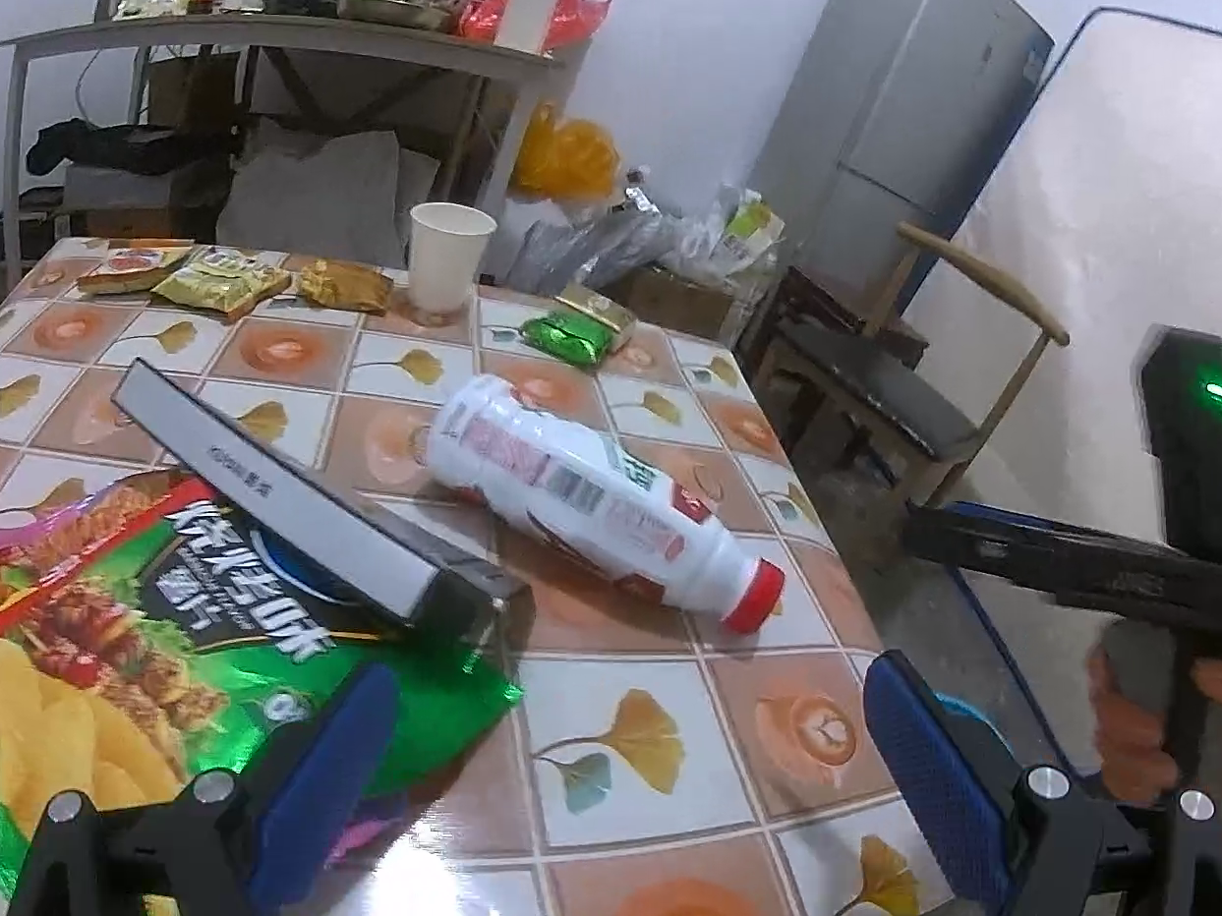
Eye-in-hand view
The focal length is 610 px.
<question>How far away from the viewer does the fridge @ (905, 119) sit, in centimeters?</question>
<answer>150.0 centimeters</answer>
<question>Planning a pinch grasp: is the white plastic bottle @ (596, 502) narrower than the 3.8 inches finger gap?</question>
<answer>yep</answer>
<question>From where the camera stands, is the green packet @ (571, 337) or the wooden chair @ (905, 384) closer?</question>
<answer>the green packet</answer>
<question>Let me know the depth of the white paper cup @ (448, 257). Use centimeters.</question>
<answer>46.1 centimeters</answer>
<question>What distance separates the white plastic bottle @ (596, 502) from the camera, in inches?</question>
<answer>11.5 inches</answer>
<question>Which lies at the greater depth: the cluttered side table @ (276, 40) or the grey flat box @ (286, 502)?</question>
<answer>the cluttered side table</answer>
